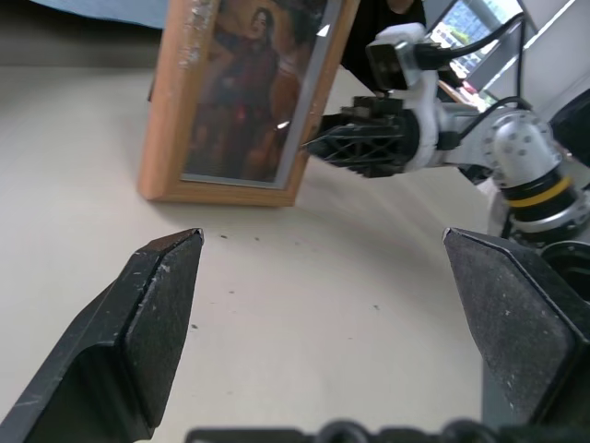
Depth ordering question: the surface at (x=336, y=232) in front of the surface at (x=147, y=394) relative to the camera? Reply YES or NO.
NO

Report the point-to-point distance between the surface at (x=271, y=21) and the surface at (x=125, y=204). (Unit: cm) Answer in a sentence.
Between the surface at (x=271, y=21) and the surface at (x=125, y=204), the distance is 15.7 centimeters.

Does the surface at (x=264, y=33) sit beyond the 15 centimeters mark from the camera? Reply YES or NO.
YES

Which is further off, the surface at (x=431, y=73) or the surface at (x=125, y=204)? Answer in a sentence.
Depth comparison of the surface at (x=431, y=73) and the surface at (x=125, y=204): the farther is the surface at (x=431, y=73).

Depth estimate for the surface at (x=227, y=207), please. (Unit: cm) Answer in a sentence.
Judging by eye, the surface at (x=227, y=207) is 28.3 centimeters from the camera.

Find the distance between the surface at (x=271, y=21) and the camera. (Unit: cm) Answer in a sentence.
The surface at (x=271, y=21) lies at roughly 24.7 centimeters from the camera.

